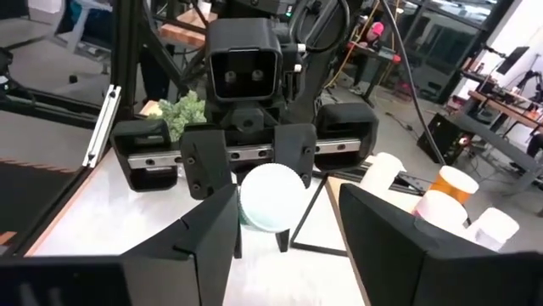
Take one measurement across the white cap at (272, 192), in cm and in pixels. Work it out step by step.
Real size ≈ 2.6 cm
Opposite edges: (272, 163), (272, 232)
Size in the image = 232 - 163 = 69 px
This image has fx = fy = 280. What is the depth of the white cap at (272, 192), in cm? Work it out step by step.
Depth = focal length * real size / size in the image = 280 * 2.6 / 69 = 10.6 cm
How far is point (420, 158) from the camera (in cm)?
316.8
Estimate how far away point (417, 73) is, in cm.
443.0
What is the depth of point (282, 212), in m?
0.104
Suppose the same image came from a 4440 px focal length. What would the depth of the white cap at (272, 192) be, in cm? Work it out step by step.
Depth = focal length * real size / size in the image = 4440 * 2.6 / 69 = 167.3 cm
